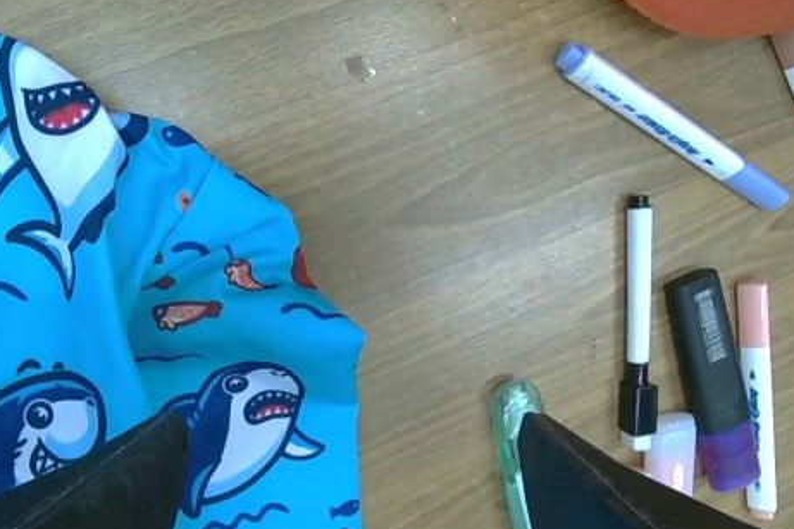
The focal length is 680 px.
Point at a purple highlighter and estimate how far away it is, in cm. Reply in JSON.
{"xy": [717, 402], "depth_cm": 30.1}
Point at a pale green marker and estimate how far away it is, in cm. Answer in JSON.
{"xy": [515, 390], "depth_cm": 28.1}
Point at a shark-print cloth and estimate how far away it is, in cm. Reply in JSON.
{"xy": [52, 273], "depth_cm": 19.8}
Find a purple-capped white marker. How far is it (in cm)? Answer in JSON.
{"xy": [584, 68], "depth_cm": 25.2}
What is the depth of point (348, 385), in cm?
25.3
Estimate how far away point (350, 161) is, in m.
0.25
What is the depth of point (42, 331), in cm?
20.2
